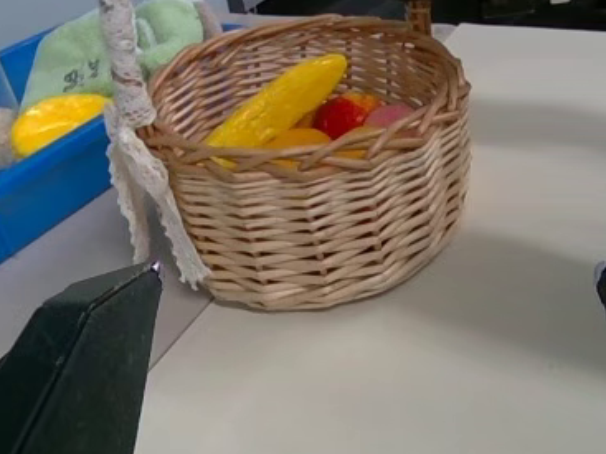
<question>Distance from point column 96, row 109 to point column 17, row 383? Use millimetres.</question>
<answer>493mm.</answer>
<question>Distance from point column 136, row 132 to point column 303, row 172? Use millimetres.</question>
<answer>89mm.</answer>
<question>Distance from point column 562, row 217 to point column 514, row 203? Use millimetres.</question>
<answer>33mm.</answer>
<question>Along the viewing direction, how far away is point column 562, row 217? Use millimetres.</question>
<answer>408mm.</answer>
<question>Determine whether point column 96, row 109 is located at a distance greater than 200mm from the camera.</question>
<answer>Yes.</answer>
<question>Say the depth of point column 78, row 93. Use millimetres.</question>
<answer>565mm.</answer>
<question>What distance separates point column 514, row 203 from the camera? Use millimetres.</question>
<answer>428mm.</answer>
